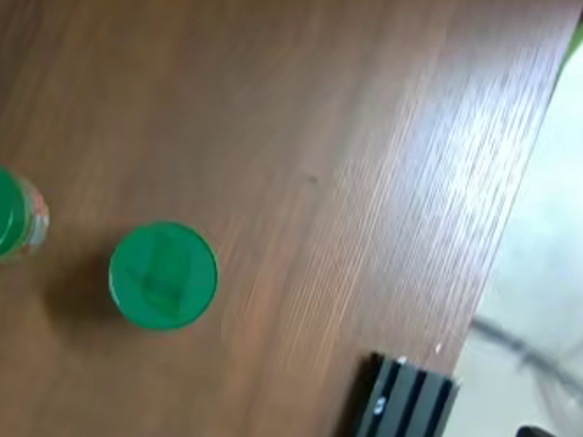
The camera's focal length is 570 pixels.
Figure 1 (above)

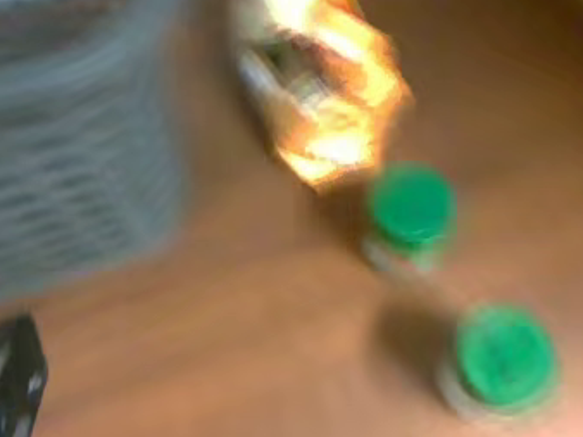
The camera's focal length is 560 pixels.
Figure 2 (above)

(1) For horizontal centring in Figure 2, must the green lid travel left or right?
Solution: Left
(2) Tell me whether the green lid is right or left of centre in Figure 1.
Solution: Left
